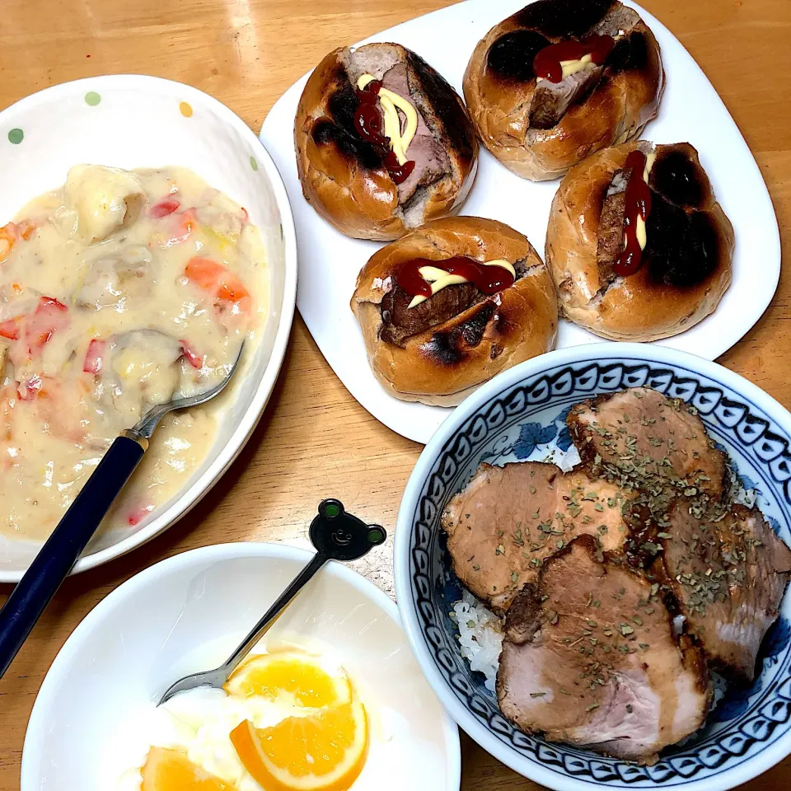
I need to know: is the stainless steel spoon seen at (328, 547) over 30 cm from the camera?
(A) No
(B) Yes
B
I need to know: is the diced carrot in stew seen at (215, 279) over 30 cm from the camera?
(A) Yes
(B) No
A
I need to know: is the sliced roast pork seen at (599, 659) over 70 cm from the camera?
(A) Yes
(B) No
B
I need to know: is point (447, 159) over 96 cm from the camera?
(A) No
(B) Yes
A
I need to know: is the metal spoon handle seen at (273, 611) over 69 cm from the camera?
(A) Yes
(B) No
B
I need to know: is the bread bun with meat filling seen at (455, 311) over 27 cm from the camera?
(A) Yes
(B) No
A
